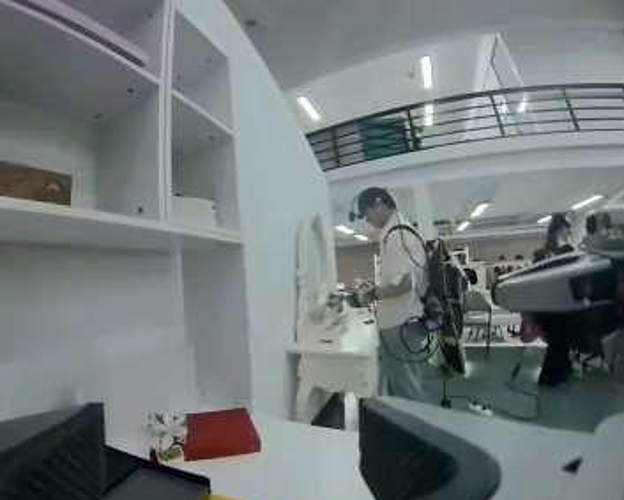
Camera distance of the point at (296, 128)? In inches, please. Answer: Its depth is about 80.8 inches.
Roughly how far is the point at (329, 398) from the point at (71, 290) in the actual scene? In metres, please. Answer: I'd say 2.184 metres.
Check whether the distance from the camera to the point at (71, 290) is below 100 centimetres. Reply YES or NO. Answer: YES
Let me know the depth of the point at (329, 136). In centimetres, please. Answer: About 476.9 centimetres.
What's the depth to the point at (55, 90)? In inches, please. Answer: Roughly 13.2 inches.
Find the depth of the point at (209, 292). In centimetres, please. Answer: 72.3 centimetres.
